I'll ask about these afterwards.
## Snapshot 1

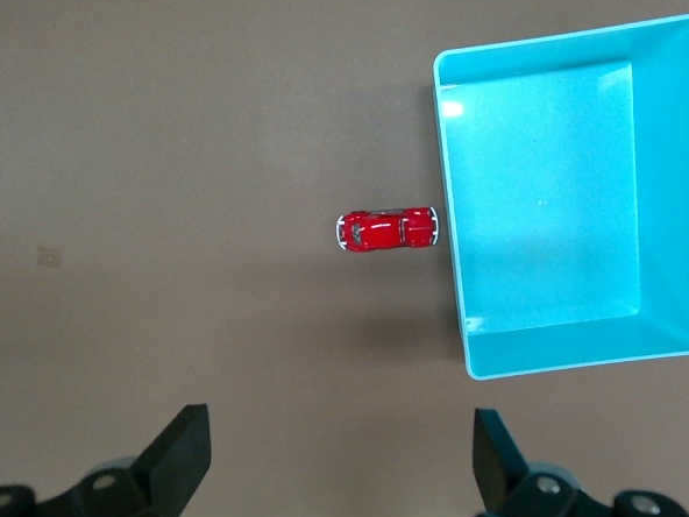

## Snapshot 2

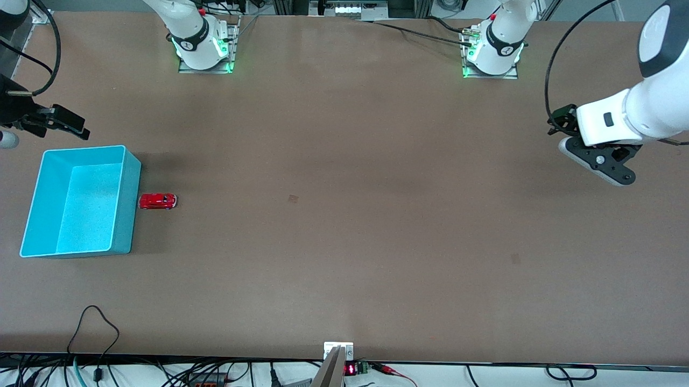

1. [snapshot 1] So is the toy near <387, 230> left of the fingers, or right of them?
right
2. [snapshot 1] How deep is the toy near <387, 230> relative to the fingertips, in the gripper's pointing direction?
about 13.4 in
